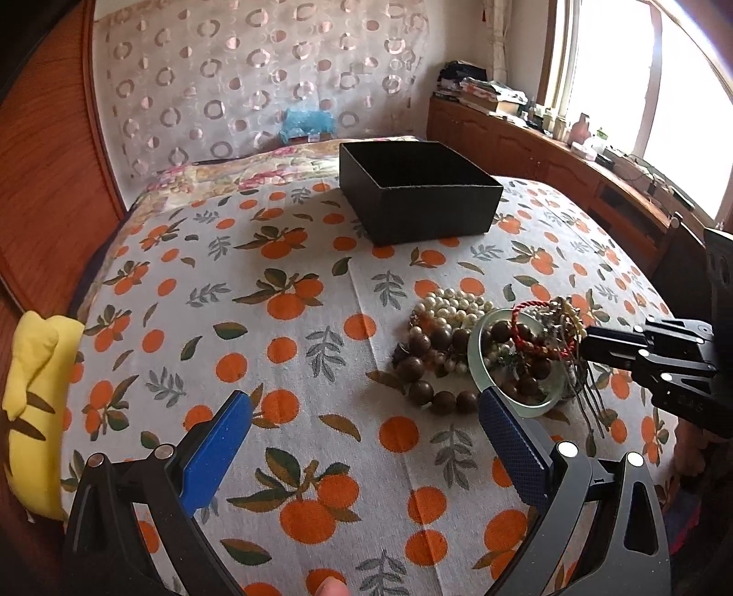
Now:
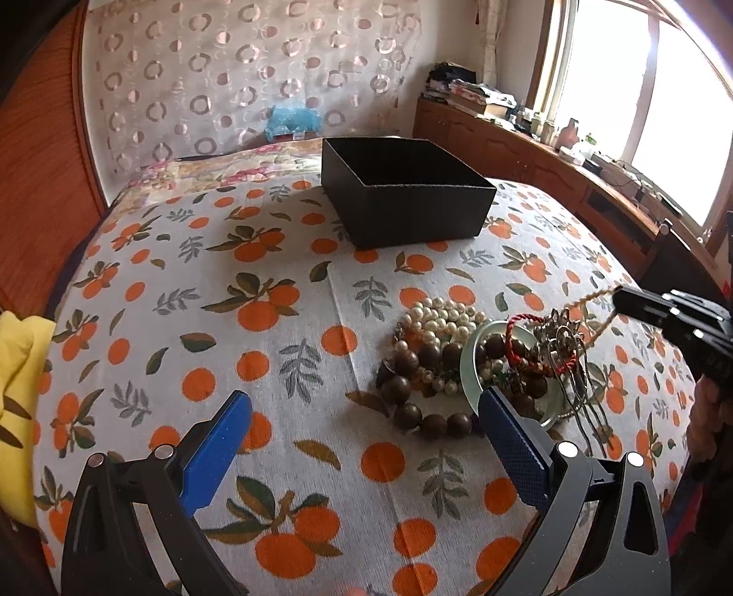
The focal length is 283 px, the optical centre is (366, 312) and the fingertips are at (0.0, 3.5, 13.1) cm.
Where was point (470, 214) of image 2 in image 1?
[480, 212]
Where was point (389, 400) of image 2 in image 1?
[405, 379]
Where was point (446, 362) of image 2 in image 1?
[456, 346]
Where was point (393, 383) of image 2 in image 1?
[407, 363]
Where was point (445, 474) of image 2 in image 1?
[455, 446]
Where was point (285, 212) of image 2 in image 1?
[307, 213]
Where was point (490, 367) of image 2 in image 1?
[497, 351]
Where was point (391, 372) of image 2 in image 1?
[406, 353]
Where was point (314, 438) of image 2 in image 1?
[336, 413]
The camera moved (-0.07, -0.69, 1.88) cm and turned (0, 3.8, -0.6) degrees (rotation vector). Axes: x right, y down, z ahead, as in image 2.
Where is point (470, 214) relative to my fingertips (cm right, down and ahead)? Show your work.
Same point in image 1: (480, 212)
Lens distortion: too large to triangulate
Depth ≈ 22.7 cm
Right of the camera ≈ 9.3 cm
Down from the camera ≈ -8.6 cm
Offset = (right, down, depth) - fingertips = (9.3, -8.6, 22.7) - (0.0, 3.5, 13.1) = (9.3, -12.1, 9.6) cm
If I closed now, would that point be between the fingertips? no
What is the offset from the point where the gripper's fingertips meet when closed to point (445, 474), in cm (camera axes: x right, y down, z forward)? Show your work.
Same point in image 1: (455, 446)
Lens distortion: too large to triangulate
Depth ≈ 12.0 cm
Right of the camera ≈ 3.9 cm
Down from the camera ≈ 8.1 cm
Offset = (right, down, depth) - fingertips = (3.9, 8.1, 12.0) - (0.0, 3.5, 13.1) = (3.9, 4.6, -1.1) cm
If I closed now, would that point be between the fingertips? no
